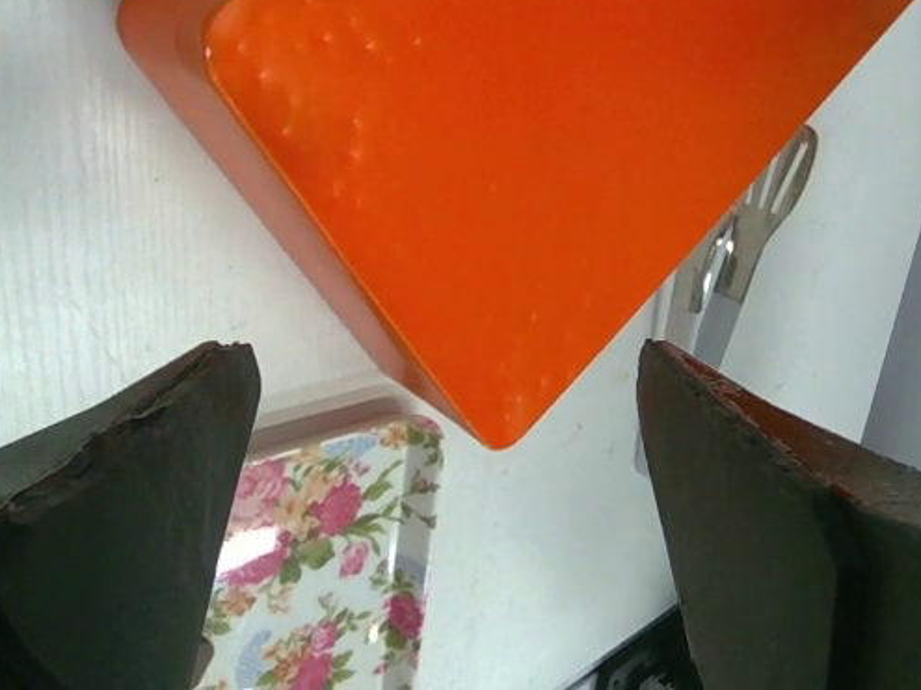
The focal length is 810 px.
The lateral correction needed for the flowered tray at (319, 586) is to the left.
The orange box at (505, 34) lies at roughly 24.8 centimeters from the camera.
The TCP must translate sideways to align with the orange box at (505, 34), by 1.8 centimeters right.
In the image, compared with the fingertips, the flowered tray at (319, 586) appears lower.
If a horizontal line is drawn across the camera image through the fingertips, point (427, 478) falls below it.
